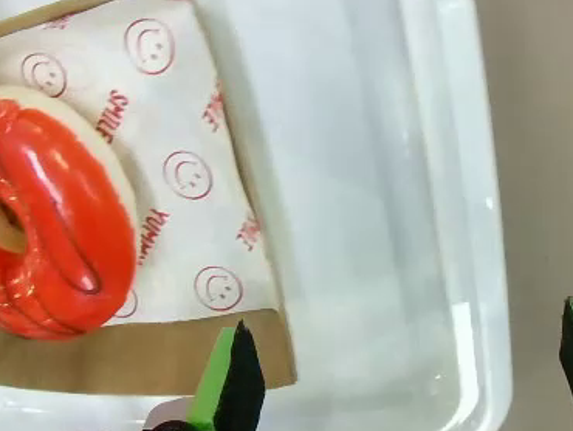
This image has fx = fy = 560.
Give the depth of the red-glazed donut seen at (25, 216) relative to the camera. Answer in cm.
16.6

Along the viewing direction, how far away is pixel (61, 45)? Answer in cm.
16.7

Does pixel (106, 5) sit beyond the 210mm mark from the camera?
no

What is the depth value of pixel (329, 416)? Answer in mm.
218

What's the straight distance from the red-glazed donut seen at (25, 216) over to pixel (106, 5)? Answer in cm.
7.0

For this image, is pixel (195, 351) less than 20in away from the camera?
yes

